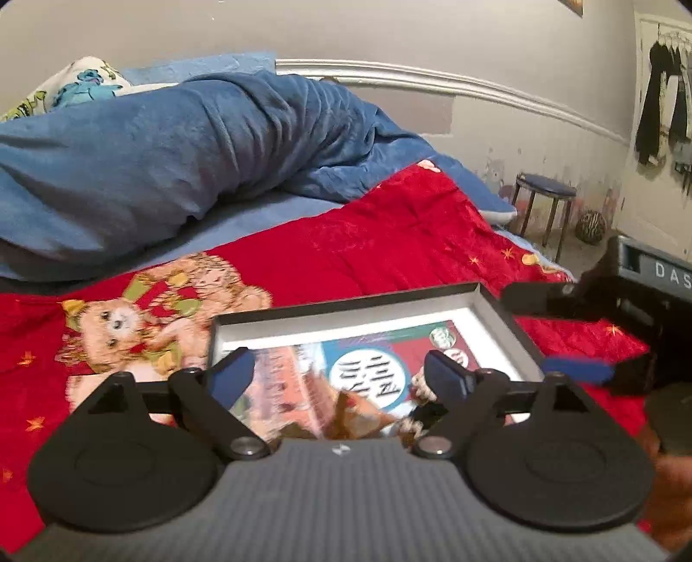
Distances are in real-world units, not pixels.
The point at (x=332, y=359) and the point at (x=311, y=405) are 5.8 cm apart.
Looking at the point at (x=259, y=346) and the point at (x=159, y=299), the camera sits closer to the point at (x=259, y=346).
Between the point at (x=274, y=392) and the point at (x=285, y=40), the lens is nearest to the point at (x=274, y=392).
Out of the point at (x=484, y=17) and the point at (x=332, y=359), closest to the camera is the point at (x=332, y=359).
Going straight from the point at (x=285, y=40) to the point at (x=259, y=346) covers 99.9 cm.
